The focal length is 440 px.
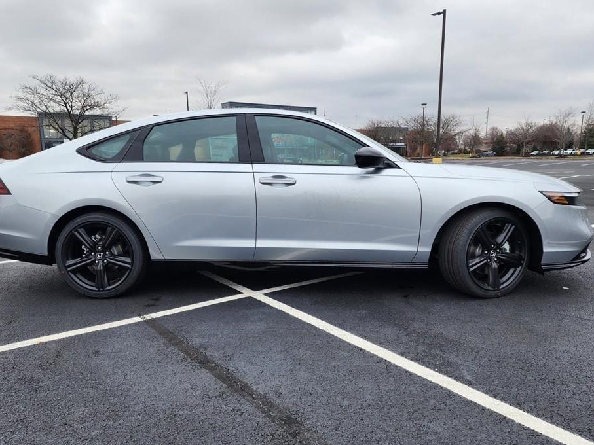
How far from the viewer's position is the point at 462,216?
12.2 feet

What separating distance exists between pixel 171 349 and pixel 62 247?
60.6 inches

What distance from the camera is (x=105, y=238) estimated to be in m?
3.68

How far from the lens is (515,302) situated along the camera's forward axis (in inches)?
148

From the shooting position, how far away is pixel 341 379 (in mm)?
2462

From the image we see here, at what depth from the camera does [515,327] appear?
3226mm

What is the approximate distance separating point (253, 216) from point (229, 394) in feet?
5.37

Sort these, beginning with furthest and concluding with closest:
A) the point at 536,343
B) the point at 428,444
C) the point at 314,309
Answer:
the point at 314,309, the point at 536,343, the point at 428,444

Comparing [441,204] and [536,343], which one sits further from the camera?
[441,204]

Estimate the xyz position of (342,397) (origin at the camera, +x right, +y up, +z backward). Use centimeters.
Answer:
(24, -91, -229)

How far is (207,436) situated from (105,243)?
225cm

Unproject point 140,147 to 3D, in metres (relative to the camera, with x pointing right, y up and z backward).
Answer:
(-1.34, 0.64, -3.78)

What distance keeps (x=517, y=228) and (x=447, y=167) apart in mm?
768

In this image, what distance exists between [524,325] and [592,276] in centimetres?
194

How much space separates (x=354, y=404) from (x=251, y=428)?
54 cm

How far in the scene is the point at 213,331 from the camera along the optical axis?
314 centimetres

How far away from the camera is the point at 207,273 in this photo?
4.65 meters

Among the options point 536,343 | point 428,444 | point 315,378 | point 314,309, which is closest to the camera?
point 428,444

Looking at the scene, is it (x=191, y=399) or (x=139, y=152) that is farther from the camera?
(x=139, y=152)

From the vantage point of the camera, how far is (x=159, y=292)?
4051 millimetres

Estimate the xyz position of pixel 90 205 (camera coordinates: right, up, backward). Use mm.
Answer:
(-1712, 138, -3632)

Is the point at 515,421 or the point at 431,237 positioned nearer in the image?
the point at 515,421

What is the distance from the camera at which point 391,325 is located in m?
3.25
